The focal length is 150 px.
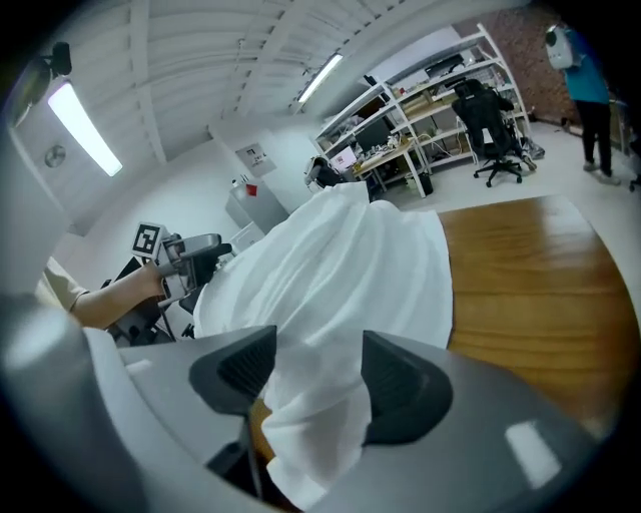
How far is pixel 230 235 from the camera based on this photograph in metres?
2.048
